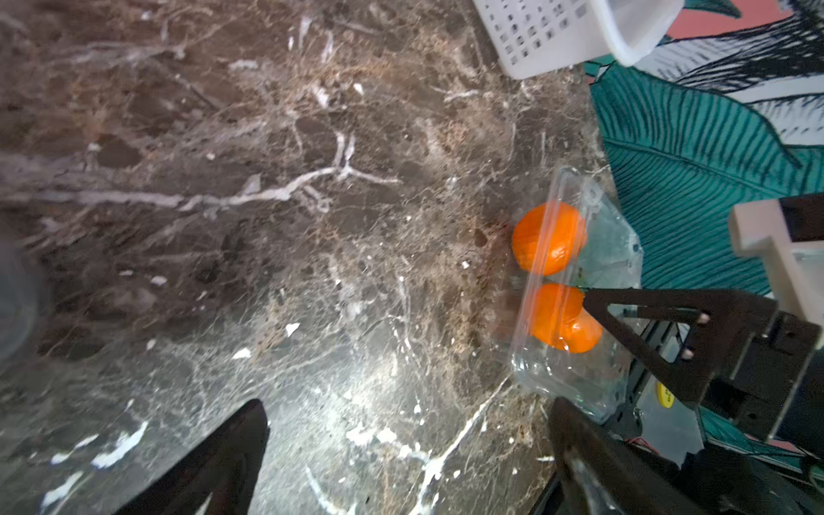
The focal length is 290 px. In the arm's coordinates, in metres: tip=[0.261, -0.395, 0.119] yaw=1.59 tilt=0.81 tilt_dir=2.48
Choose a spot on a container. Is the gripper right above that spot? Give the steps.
Container: at (547, 34)
Going straight down, the gripper lands at: (313, 354)
Gap right in the picture ~ 0.170 m
Gap up in the picture ~ 0.239 m
Picture right, in the arm's axes = (cos(yaw), sin(yaw)) = (cos(1.59), sin(1.59)) = (-0.019, 1.000)
Picture up, in the arm's axes = (-sin(yaw), cos(yaw)) = (-1.000, -0.019)
Move = gap right * picture right + gap up * picture up = 0.170 * (-0.019, 1.000) + 0.239 * (-1.000, -0.019) = (-0.242, 0.165) m
New position = tip + move = (0.261, -0.395) + (-0.242, 0.165) = (0.019, -0.230) m
Distance to move = sqrt((-0.242)**2 + 0.165**2) = 0.293 m
Lined up (within 0.02 m)? 0.293 >= 0.02, so no
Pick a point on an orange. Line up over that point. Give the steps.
Orange: at (571, 331)
Going straight down, the gripper lands at: (313, 354)
Gap right in the picture ~ 0.180 m
Gap up in the picture ~ 0.007 m
Picture right, in the arm's axes = (cos(yaw), sin(yaw)) = (cos(1.59), sin(1.59)) = (-0.019, 1.000)
Picture up, in the arm's axes = (-sin(yaw), cos(yaw)) = (-1.000, -0.019)
Move = gap right * picture right + gap up * picture up = 0.180 * (-0.019, 1.000) + 0.007 * (-1.000, -0.019) = (-0.010, 0.180) m
New position = tip + move = (0.261, -0.395) + (-0.010, 0.180) = (0.251, -0.215) m
Distance to move = sqrt((-0.010)**2 + 0.180**2) = 0.180 m
Lined up before the move (within 0.02 m)? 0.180 >= 0.02, so no
